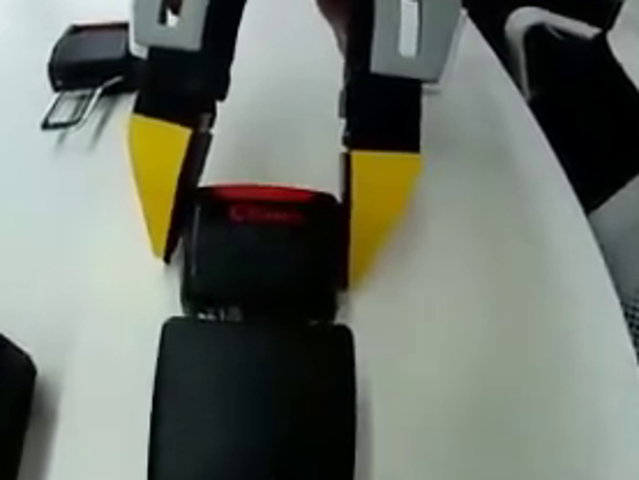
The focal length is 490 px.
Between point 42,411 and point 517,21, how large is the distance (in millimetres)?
788

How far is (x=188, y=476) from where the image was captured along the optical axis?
0.310 feet

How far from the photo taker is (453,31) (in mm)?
139

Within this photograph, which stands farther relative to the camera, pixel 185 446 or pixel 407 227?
pixel 407 227

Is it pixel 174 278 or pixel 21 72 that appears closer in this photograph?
pixel 174 278

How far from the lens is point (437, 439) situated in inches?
5.54

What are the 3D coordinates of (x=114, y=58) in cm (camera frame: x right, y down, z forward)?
(-9.6, -9.3, 21.6)

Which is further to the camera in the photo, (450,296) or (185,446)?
(450,296)

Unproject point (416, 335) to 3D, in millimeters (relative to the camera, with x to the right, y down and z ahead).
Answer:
(33, 32, 162)

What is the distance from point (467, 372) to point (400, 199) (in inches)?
2.43

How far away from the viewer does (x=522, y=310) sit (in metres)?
0.177

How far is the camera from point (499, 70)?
292 millimetres

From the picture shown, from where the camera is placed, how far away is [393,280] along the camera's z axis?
0.576 ft

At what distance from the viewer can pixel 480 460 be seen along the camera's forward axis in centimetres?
13.8

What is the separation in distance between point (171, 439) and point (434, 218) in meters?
0.138

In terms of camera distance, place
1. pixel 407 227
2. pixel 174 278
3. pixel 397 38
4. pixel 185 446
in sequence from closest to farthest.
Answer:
pixel 185 446, pixel 397 38, pixel 174 278, pixel 407 227

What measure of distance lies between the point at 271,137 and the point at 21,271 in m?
0.119

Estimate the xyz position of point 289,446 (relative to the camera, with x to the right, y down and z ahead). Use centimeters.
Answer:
(-0.6, 4.6, 10.2)

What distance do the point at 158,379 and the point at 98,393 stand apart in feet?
0.134

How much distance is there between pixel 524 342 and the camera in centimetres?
16.8

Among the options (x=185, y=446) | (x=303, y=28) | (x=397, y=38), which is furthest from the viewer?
(x=303, y=28)

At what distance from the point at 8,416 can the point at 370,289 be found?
125mm

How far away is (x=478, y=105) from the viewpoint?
25.9cm
